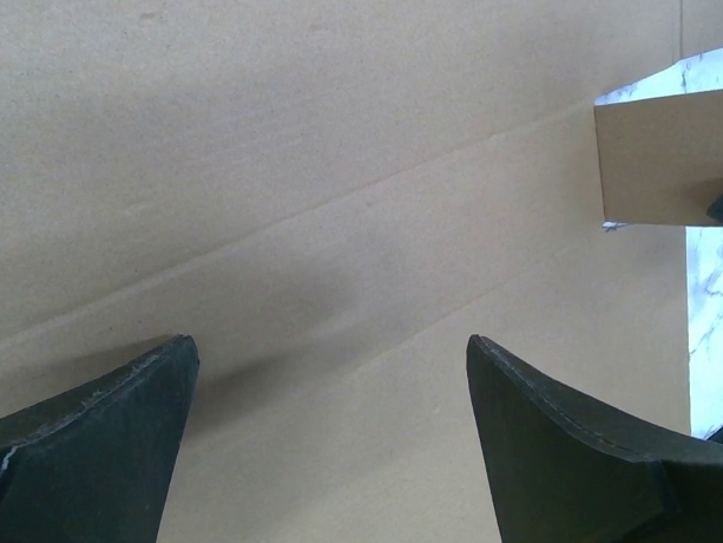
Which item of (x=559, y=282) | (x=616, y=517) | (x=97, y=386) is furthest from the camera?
(x=559, y=282)

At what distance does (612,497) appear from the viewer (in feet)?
0.221

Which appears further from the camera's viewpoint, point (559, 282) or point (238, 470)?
point (559, 282)

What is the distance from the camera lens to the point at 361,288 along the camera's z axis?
180mm

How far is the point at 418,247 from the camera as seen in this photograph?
19.0 cm

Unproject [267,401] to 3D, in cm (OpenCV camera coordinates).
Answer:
(-3.1, 4.3, 16.9)

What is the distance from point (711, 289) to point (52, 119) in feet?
1.179

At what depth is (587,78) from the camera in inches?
8.74

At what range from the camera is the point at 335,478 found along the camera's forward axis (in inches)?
7.47

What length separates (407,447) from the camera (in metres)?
0.207

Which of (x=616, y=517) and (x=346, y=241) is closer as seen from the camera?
(x=616, y=517)

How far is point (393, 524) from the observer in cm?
21.0

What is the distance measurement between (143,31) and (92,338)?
82 mm

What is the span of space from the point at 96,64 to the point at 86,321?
6.6cm

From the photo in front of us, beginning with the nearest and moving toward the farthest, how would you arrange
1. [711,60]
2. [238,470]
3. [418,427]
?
[238,470]
[418,427]
[711,60]

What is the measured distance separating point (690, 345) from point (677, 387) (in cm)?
2.8

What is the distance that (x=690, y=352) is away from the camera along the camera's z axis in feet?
1.060

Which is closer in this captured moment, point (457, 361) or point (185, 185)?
point (185, 185)

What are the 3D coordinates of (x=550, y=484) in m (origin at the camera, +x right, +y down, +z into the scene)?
(0.033, 0.037, 0.087)

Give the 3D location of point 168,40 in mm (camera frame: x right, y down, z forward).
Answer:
(-51, -60, 133)

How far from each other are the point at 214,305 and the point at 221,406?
33 millimetres

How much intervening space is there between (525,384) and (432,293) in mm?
96

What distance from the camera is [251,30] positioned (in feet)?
0.473
